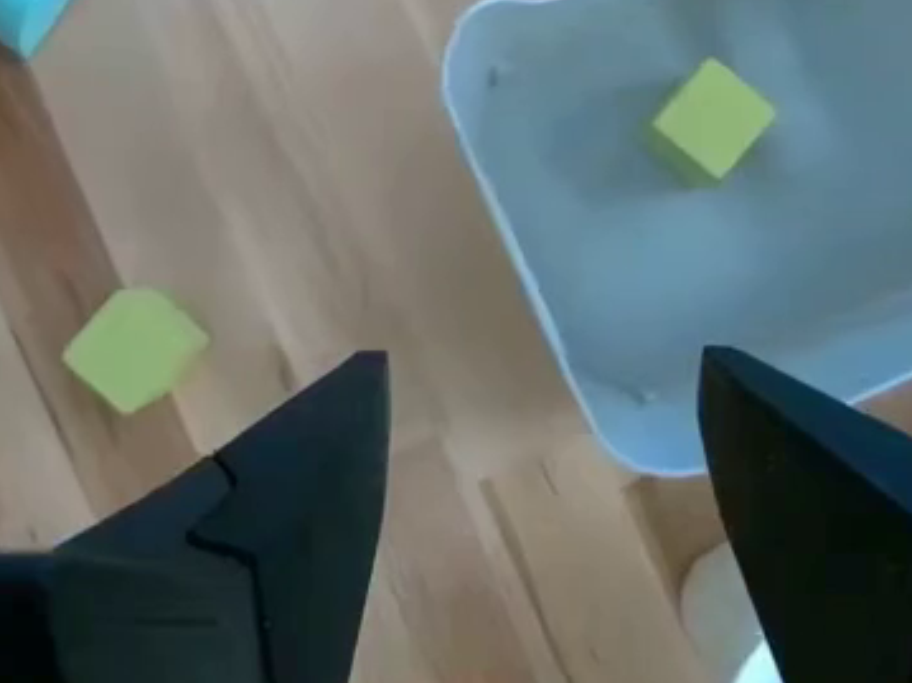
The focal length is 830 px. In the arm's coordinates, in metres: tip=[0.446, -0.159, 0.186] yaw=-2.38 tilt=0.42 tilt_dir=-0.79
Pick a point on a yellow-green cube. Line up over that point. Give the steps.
Yellow-green cube: at (710, 123)
Where the gripper would land: (509, 325)
Offset right in the picture ≈ 0.066 m
Offset up in the picture ≈ 0.069 m
Picture right, in the arm's axes = (cos(yaw), sin(yaw)) = (cos(-2.38), sin(-2.38)) = (-0.724, -0.690)
Picture up, in the arm's axes = (-sin(yaw), cos(yaw)) = (0.690, -0.724)
Move = offset right * picture right + offset up * picture up = 0.066 * (-0.724, -0.690) + 0.069 * (0.690, -0.724) = (0.000, -0.095) m
New position = tip + move = (0.446, -0.159) + (0.000, -0.095) = (0.446, -0.254) m
Length of the move = sqrt(0.000^2 + (-0.095)^2) = 0.095 m
Already lined up (within 0.02 m)? 0.095 >= 0.02, so no
